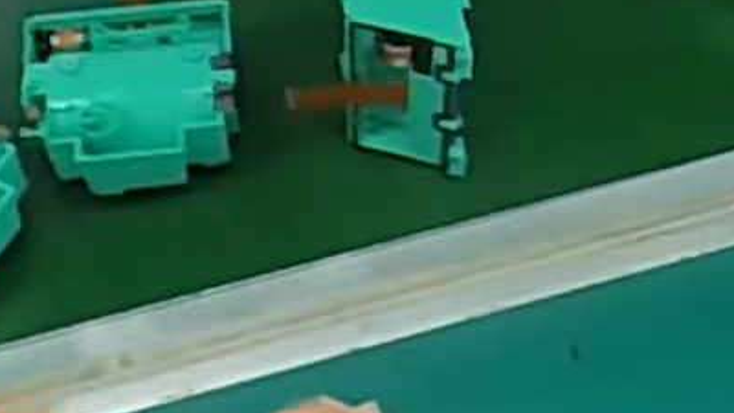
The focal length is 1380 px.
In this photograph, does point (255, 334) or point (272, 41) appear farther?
point (272, 41)

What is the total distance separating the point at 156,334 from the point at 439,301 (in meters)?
0.10

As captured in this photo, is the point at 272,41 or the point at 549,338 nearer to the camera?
the point at 549,338

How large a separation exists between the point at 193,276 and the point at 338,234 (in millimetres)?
56

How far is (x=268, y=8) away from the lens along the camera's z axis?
54.1 centimetres

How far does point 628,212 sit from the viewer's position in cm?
48.1

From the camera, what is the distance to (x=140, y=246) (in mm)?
503

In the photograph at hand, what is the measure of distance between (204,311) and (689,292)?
16.2 cm

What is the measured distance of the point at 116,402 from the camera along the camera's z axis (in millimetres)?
447

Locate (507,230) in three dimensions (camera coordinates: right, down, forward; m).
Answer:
(0.048, 0.008, 0.483)

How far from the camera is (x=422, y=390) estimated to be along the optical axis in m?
0.46

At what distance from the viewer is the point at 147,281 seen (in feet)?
1.67

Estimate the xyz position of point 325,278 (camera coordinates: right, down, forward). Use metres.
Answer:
(-0.014, 0.024, 0.473)

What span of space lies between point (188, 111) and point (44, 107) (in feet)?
0.16

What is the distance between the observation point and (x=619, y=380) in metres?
0.46

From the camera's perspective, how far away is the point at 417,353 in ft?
1.52

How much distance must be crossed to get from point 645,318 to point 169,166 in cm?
16.8

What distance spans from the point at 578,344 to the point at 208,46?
0.16 meters

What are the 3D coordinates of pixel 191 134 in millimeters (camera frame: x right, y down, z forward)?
(-60, -25, 472)

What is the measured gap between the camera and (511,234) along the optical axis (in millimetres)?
481
